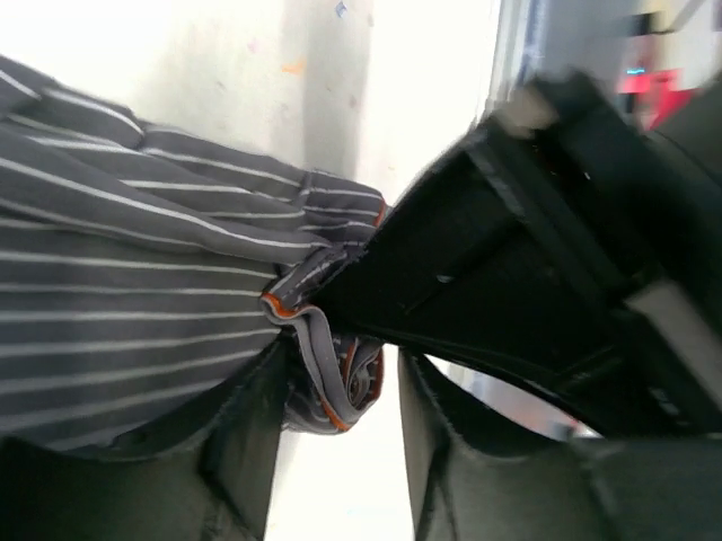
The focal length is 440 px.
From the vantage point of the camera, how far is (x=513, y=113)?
0.269 ft

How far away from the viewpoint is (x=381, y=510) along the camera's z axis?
0.817ft

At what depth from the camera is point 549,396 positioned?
99 millimetres

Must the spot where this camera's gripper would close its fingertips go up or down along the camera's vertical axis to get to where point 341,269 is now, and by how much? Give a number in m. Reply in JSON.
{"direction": "up", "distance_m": 0.026}

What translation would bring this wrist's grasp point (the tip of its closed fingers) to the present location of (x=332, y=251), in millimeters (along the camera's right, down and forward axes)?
(-4, -32, 0)

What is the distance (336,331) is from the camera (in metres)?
0.14

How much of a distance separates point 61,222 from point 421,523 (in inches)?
3.82

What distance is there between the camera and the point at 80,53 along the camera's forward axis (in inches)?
3.69

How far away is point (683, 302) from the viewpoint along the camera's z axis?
0.254 ft

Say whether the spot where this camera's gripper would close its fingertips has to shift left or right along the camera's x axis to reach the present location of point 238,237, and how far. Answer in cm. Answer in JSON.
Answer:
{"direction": "left", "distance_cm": 2.7}

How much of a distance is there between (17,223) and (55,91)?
27mm

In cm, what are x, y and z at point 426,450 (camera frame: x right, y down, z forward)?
(1.2, 3.6, 8.9)

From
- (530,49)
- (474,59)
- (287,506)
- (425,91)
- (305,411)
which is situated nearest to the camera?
(305,411)

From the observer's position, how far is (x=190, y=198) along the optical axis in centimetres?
11.0

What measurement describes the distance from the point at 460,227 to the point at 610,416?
5.4cm

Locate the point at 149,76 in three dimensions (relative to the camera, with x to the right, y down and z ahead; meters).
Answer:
(-0.053, -0.048, 0.106)

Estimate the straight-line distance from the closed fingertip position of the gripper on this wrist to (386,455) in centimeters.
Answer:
12.2

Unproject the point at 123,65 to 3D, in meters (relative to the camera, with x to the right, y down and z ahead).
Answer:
(-0.057, -0.048, 0.101)

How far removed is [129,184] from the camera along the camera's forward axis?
0.317ft

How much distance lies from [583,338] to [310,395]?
8.6cm

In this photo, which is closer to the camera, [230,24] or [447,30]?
[230,24]

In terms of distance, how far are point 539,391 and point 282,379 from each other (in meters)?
0.07

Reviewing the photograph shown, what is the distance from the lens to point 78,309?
0.09 meters

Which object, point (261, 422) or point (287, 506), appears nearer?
point (261, 422)

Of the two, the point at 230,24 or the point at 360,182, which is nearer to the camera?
the point at 230,24

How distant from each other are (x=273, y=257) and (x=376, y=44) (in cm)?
10.3

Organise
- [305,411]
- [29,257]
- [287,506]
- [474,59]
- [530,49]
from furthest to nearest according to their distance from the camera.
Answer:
[530,49] > [474,59] > [287,506] > [305,411] > [29,257]
